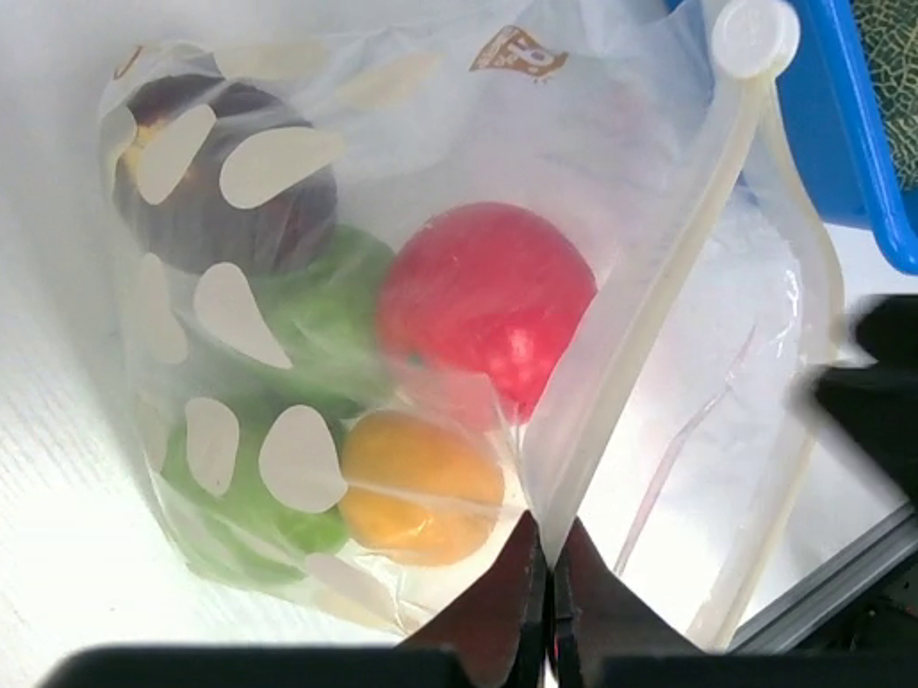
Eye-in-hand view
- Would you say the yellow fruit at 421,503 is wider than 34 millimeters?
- yes
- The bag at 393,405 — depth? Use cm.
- 24.8 centimeters
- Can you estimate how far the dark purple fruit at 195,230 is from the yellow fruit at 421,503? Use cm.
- 12.9 centimeters
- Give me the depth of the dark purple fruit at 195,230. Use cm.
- 24.8 centimeters
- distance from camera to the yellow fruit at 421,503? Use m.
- 0.237 meters
